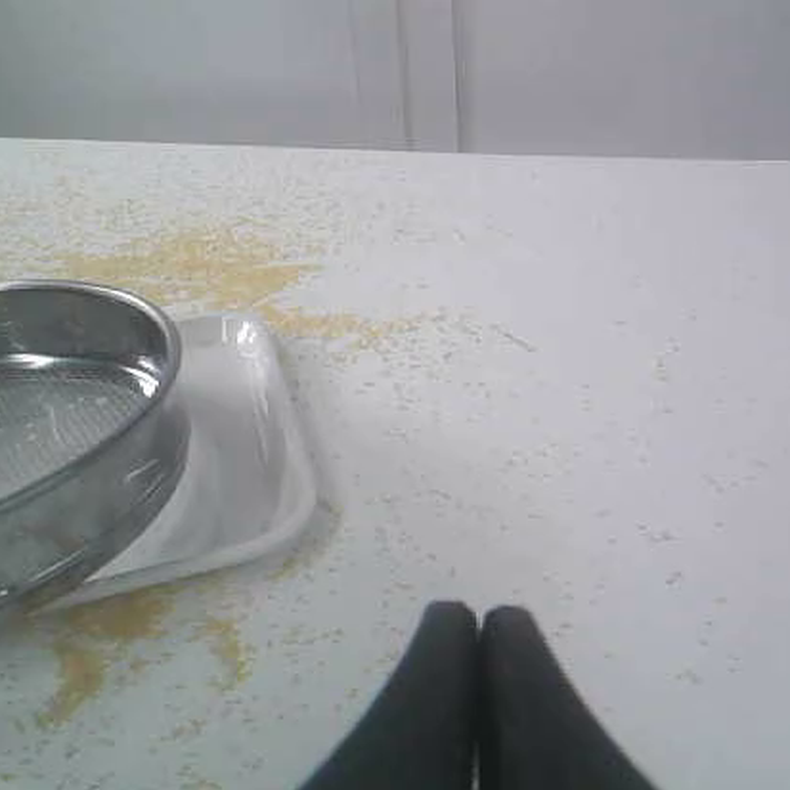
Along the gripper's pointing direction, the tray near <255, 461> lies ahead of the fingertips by 28 centimeters.
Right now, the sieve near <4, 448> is 37 centimeters from the gripper tips.
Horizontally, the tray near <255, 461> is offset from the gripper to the left.
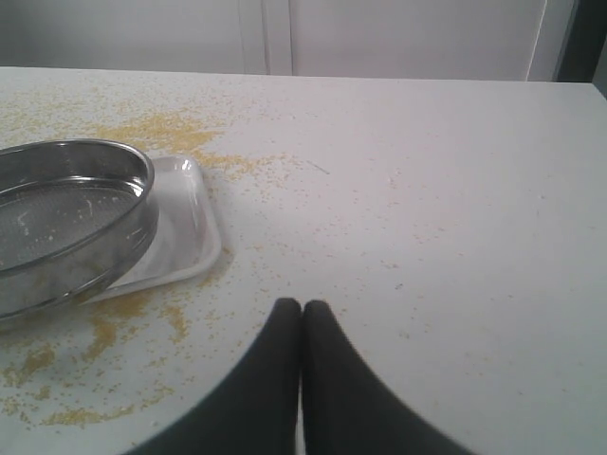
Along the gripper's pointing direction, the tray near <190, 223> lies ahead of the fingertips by 29 centimeters.
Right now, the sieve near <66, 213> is 38 centimeters from the gripper tips.
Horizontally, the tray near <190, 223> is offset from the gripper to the left.
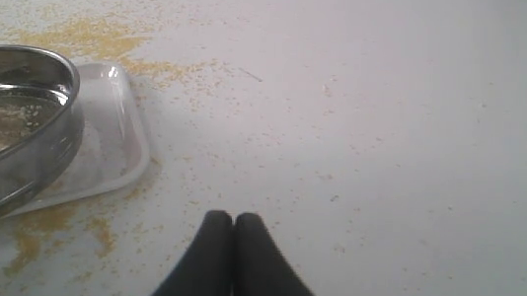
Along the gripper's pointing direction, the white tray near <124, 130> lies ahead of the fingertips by 29 centimeters.
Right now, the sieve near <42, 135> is 25 centimeters from the gripper tips.
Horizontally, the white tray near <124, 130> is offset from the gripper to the left.
